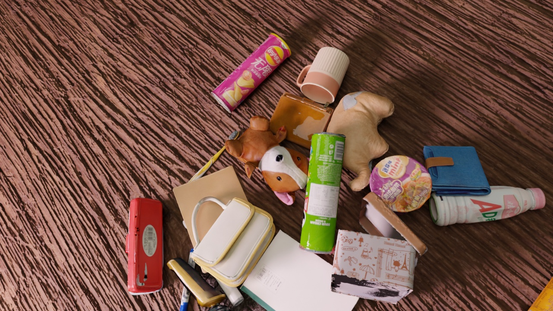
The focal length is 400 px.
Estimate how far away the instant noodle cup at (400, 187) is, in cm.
78.5
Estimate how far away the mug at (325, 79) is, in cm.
92.7
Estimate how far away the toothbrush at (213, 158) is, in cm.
93.8
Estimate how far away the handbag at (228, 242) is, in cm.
82.6
